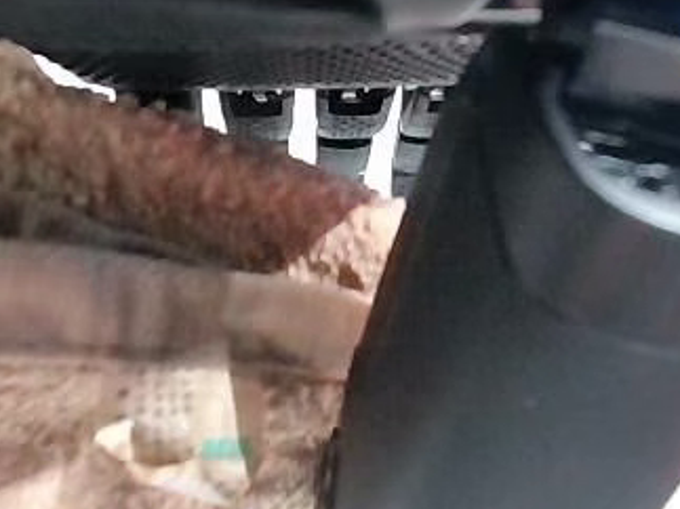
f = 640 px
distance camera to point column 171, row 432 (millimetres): 88
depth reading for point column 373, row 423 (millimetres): 74
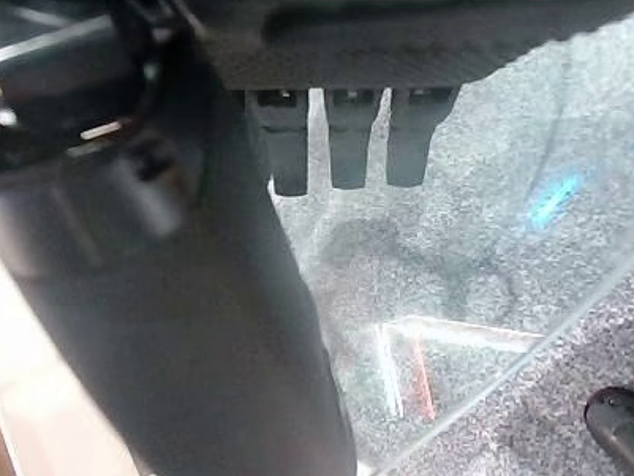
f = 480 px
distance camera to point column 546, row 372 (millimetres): 539
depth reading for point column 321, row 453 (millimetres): 93
